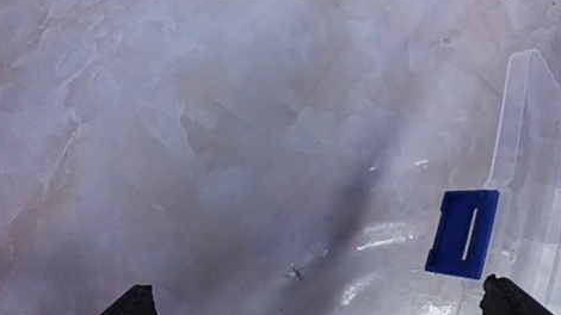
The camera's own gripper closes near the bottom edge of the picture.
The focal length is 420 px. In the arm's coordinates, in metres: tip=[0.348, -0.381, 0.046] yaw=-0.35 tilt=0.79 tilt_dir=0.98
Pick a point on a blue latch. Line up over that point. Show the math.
Blue latch: pixel (469, 211)
Going straight down, the gripper lands at: (293, 288)
Offset right in the image ≈ 0.047 m
Offset up in the image ≈ 0.023 m
Image right, in the arm's axes = (cos(yaw), sin(yaw)) = (cos(-0.35), sin(-0.35)) = (0.939, -0.343)
Image up, in the arm's axes = (-sin(yaw), cos(yaw)) = (0.343, 0.939)
Move = offset right × image right + offset up × image up = 0.047 × (0.939, -0.343) + 0.023 × (0.343, 0.939) = (0.052, 0.005) m
Goal = tip + move = (0.348, -0.381) + (0.052, 0.005) = (0.400, -0.376) m
Length of the move = √(0.052² + 0.005²) = 0.052 m
Already lined up (within 0.02 m)? 0.052 ≥ 0.02, so no
